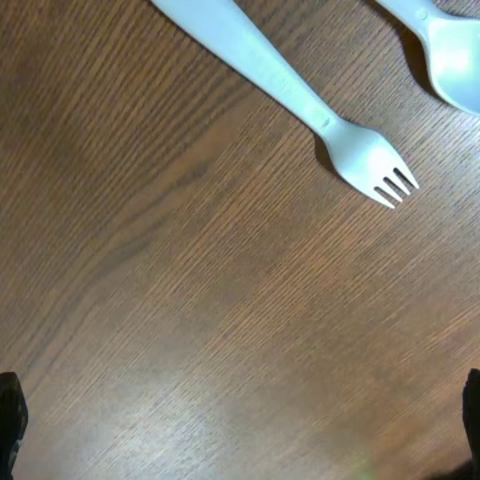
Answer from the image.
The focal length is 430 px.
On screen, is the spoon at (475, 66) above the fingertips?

yes

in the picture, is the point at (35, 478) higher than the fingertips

no

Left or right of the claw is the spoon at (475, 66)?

right

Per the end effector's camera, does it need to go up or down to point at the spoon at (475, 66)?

up

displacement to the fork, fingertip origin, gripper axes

8 millimeters left, 79 millimeters up, 126 millimeters forward

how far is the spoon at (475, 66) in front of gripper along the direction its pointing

128 millimeters

